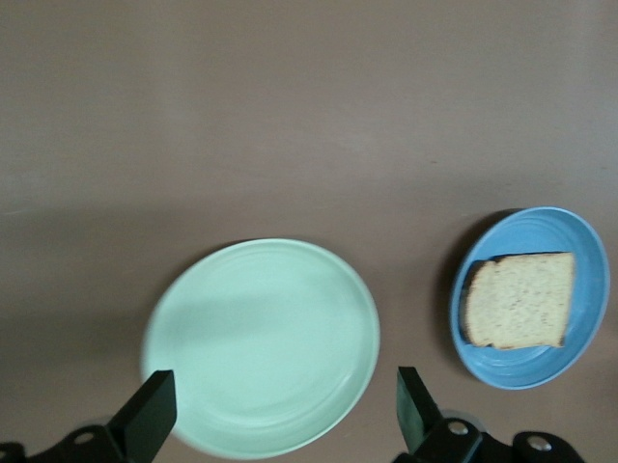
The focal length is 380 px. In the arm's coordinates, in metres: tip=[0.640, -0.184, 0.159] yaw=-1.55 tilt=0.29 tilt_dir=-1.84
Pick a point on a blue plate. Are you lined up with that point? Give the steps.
Blue plate: at (537, 229)
Where the gripper would land: (247, 277)
Offset right in the image ≈ 0.307 m
Offset up in the image ≈ 0.026 m
Image right, in the arm's axes = (cos(yaw), sin(yaw)) = (cos(-1.55), sin(-1.55)) = (0.021, -1.000)
Image up, in the arm's axes = (-sin(yaw), cos(yaw)) = (1.000, 0.021)
Move = offset right * image right + offset up * image up = 0.307 * (0.021, -1.000) + 0.026 * (1.000, 0.021) = (0.032, -0.306) m
New position = tip + move = (0.640, -0.184) + (0.032, -0.306) = (0.672, -0.490) m
Length of the move = sqrt(0.032^2 + (-0.306)^2) = 0.308 m
Lined up (within 0.02 m)? 0.308 >= 0.02, so no
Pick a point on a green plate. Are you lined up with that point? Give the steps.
Green plate: at (265, 332)
Where the gripper would land: (247, 277)
Offset right in the image ≈ 0.014 m
Offset up in the image ≈ -0.054 m
Image right, in the arm's axes = (cos(yaw), sin(yaw)) = (cos(-1.55), sin(-1.55)) = (0.021, -1.000)
Image up, in the arm's axes = (-sin(yaw), cos(yaw)) = (1.000, 0.021)
Move = offset right * image right + offset up * image up = 0.014 * (0.021, -1.000) + (-0.054) * (1.000, 0.021) = (-0.054, -0.015) m
New position = tip + move = (0.640, -0.184) + (-0.054, -0.015) = (0.586, -0.199) m
Length of the move = sqrt((-0.054)^2 + (-0.015)^2) = 0.056 m
Lined up (within 0.02 m)? 0.056 >= 0.02, so no
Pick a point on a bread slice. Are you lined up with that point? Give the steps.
Bread slice: at (518, 294)
Where the gripper would land: (247, 277)
Offset right in the image ≈ 0.274 m
Offset up in the image ≈ -0.040 m
Image right, in the arm's axes = (cos(yaw), sin(yaw)) = (cos(-1.55), sin(-1.55)) = (0.021, -1.000)
Image up, in the arm's axes = (-sin(yaw), cos(yaw)) = (1.000, 0.021)
Move = offset right * image right + offset up * image up = 0.274 * (0.021, -1.000) + (-0.040) * (1.000, 0.021) = (-0.034, -0.275) m
New position = tip + move = (0.640, -0.184) + (-0.034, -0.275) = (0.606, -0.459) m
Length of the move = sqrt((-0.034)^2 + (-0.275)^2) = 0.277 m
Lined up (within 0.02 m)? 0.277 >= 0.02, so no
